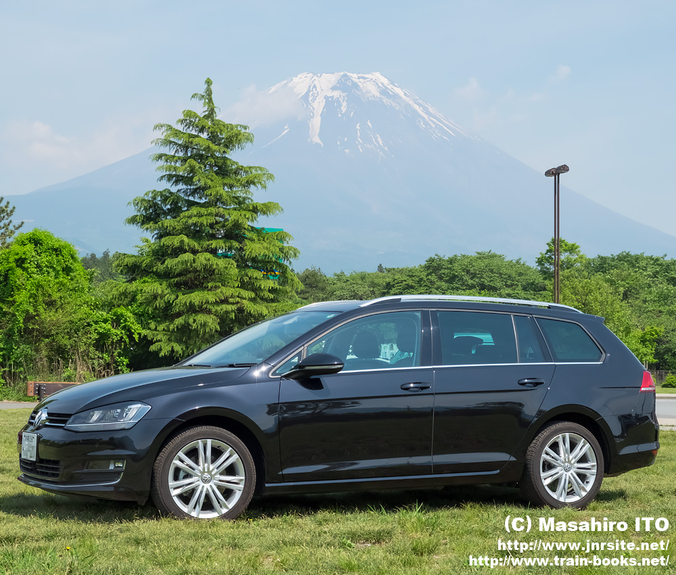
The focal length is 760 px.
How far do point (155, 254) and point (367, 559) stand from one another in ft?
116

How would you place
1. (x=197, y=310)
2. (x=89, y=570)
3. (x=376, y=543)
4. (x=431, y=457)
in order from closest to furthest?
(x=89, y=570), (x=376, y=543), (x=431, y=457), (x=197, y=310)

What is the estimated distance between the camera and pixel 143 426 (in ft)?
17.8

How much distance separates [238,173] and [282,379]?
35805 mm

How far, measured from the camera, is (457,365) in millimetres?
6266

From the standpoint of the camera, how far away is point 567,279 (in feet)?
246

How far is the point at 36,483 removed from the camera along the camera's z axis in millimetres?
5641

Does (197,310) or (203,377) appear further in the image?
(197,310)

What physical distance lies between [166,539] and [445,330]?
2792mm

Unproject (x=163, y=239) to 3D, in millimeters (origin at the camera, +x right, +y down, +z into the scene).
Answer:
(-8425, -2339, 37000)

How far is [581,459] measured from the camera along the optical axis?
655 cm

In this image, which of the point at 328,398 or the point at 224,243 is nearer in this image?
the point at 328,398

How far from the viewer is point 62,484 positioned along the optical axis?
5.44 metres

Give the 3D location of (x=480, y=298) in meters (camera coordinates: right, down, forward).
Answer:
(1.28, 0.10, 6.85)

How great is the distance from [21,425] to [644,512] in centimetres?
1142

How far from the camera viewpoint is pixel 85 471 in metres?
5.38

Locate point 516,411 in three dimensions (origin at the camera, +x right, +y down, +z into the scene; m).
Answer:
(1.46, 1.02, 6.29)

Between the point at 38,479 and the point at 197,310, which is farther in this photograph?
the point at 197,310

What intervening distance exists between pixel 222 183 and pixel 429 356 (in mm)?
33821

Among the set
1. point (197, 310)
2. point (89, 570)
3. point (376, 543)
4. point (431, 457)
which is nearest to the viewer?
point (89, 570)

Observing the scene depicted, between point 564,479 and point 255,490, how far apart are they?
260 centimetres

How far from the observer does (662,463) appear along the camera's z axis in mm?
9594

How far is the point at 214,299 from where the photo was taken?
3606 centimetres
